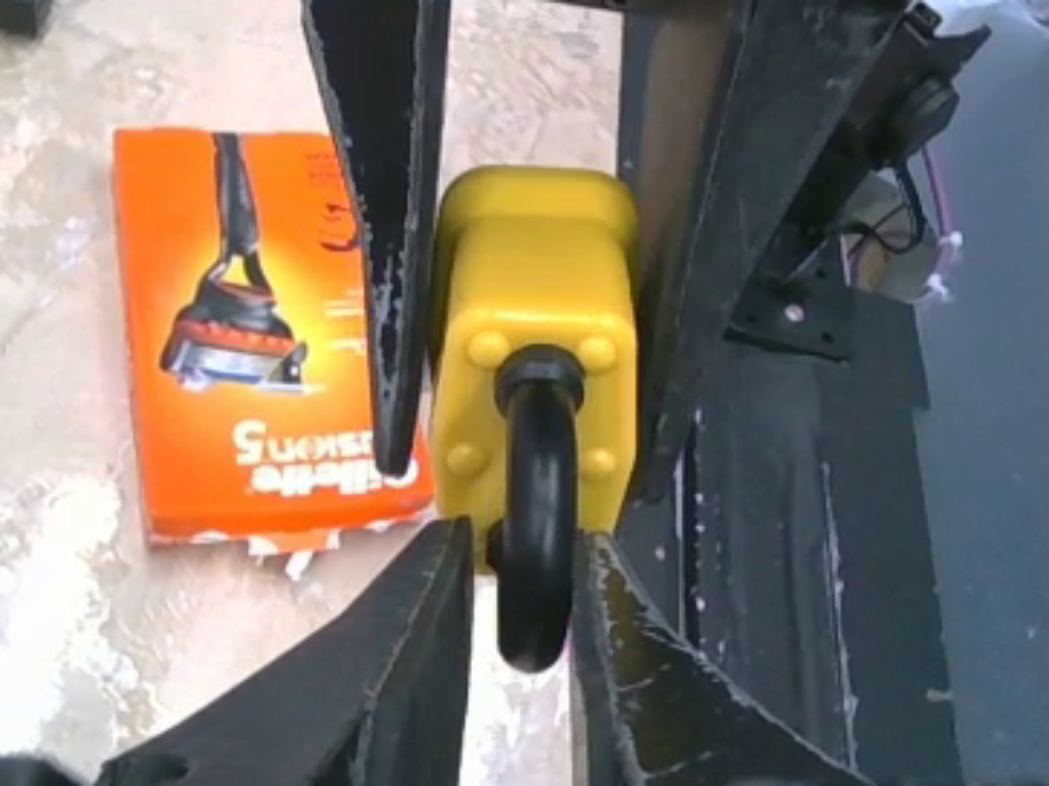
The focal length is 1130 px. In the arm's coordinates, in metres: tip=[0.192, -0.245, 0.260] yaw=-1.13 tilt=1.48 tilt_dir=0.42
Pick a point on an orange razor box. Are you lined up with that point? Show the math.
Orange razor box: at (235, 223)
Going straight down, the gripper lands at: (516, 550)
Gap right in the picture ≈ -0.063 m
Gap up in the picture ≈ 0.240 m
Picture right, in the arm's axes = (cos(yaw), sin(yaw)) = (cos(-1.13), sin(-1.13)) = (0.427, -0.904)
Picture up, in the arm's axes = (-sin(yaw), cos(yaw)) = (0.904, 0.427)
Move = gap right × picture right + gap up × picture up = -0.063 × (0.427, -0.904) + 0.240 × (0.904, 0.427) = (0.190, 0.159) m
New position = tip + move = (0.192, -0.245) + (0.190, 0.159) = (0.382, -0.086) m
Distance to move = √(0.190² + 0.159²) = 0.248 m
Lined up (within 0.02 m)? 0.248 ≥ 0.02, so no
